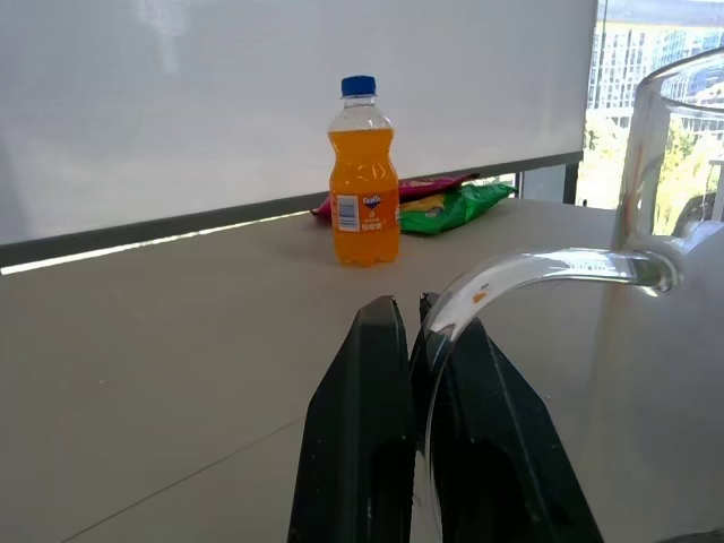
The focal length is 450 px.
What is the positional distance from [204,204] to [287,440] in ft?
1.864

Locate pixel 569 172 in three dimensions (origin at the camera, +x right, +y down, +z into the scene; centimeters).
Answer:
(54.2, -27.6, 116.6)

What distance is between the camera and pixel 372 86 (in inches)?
14.92

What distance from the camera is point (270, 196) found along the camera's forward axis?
751 millimetres

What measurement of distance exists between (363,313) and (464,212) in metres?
0.472

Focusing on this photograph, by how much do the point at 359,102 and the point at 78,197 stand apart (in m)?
0.426

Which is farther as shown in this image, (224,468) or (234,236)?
(234,236)

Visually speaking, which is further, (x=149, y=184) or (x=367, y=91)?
(x=149, y=184)

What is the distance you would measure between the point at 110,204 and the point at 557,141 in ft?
3.570

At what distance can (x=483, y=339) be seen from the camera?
0.073m

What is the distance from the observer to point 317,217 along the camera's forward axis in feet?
1.923

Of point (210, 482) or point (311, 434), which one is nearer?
point (311, 434)

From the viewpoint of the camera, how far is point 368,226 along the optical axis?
392mm

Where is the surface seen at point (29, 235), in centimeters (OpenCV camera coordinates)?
(-42.4, -5.3, 55.7)

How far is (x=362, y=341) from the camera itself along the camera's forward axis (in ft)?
0.239

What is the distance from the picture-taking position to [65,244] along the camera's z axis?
1.889 ft

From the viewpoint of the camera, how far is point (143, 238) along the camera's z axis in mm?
631
